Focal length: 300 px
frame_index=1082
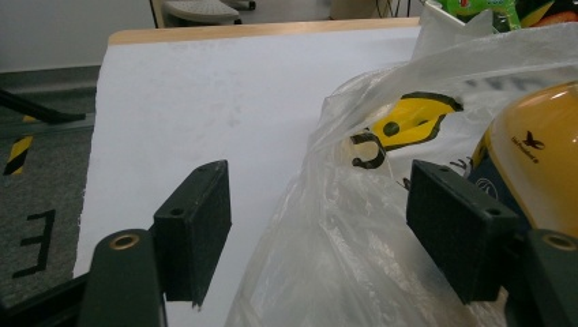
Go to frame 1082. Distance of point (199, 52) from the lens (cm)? 37.0
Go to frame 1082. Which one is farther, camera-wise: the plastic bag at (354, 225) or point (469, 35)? point (469, 35)
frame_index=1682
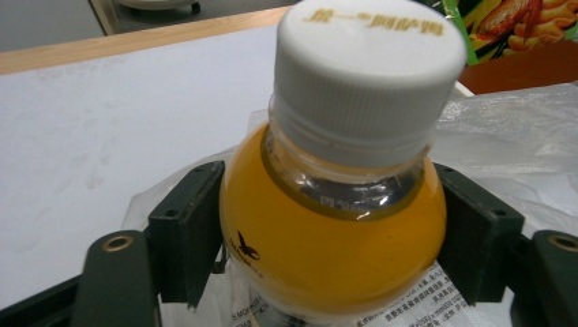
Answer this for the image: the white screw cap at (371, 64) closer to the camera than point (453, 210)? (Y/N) Y
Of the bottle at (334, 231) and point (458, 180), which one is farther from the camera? point (458, 180)
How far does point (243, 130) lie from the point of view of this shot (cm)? 26.5
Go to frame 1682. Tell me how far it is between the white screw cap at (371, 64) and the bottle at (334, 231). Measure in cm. 3.5
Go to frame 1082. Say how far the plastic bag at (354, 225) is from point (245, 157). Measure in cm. 10.9
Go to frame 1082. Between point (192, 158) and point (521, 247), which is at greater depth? point (192, 158)
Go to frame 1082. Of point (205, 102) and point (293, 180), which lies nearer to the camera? point (293, 180)
